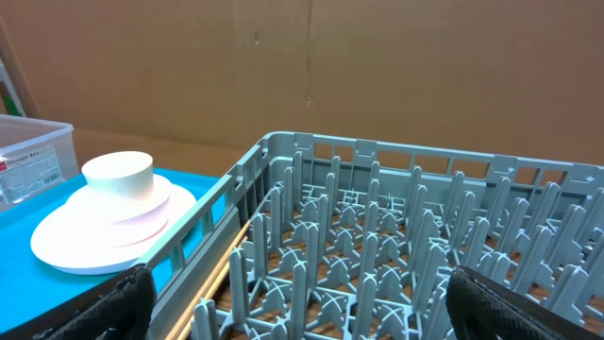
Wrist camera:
1. Between the surface at (486, 103) and the surface at (418, 14), how far is it in cm? Round it.
about 18 centimetres
2. Tell me whether the surface at (23, 200) is closer to the camera than the surface at (50, 76). Return a boolean.
true
3. please estimate depth for the surface at (422, 71)
Measure in cm. Round it.
about 52 centimetres
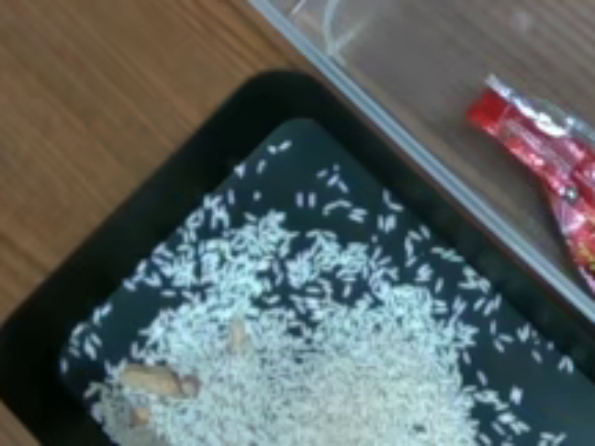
4. Between the surface at (194, 133) and the surface at (161, 61), how far is it in cm? Round it.
about 6 centimetres
5. please estimate depth for the surface at (398, 392)
Measure in cm. Round it.
about 39 centimetres
